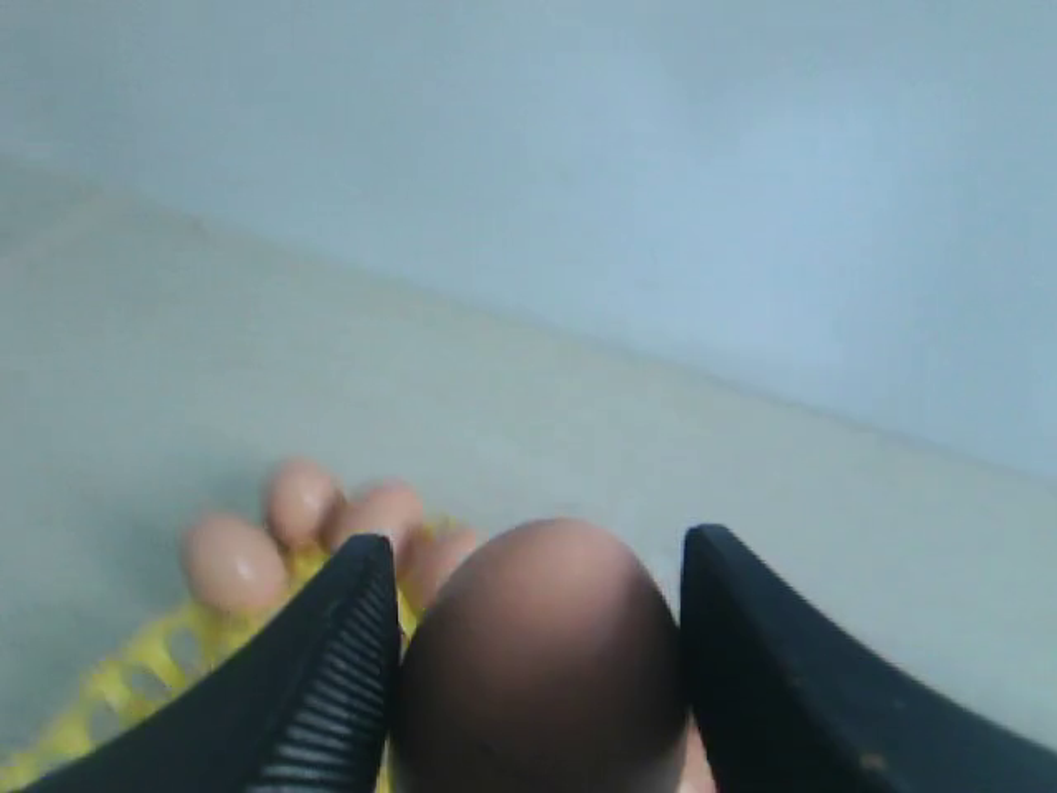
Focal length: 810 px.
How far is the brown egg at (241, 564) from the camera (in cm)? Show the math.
Physical span ≈ 4.8 cm
Edges: (182, 564), (283, 564)
Span in pixels = 283 - 182 = 101 px
Depth = focal length × physical span / span in pixels = 810 × 4.8 / 101 = 38.5 cm
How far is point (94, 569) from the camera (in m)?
0.504
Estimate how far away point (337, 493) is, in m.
0.447
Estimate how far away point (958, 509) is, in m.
0.485
